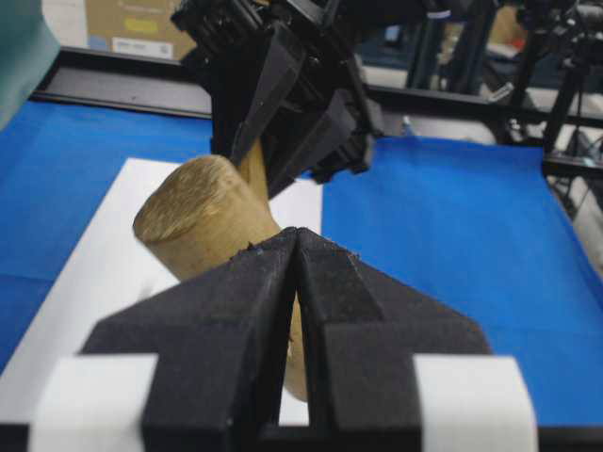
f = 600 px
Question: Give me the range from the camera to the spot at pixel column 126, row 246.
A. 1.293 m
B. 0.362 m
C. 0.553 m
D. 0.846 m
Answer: C

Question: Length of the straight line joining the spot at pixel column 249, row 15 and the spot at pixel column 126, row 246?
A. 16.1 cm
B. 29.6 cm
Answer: B

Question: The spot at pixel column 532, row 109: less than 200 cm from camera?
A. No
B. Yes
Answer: B

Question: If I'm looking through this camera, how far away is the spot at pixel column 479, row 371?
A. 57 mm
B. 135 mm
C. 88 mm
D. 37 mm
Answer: C

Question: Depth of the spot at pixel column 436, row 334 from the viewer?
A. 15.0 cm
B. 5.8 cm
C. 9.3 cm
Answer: C

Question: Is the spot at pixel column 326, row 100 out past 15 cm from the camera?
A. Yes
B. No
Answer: A

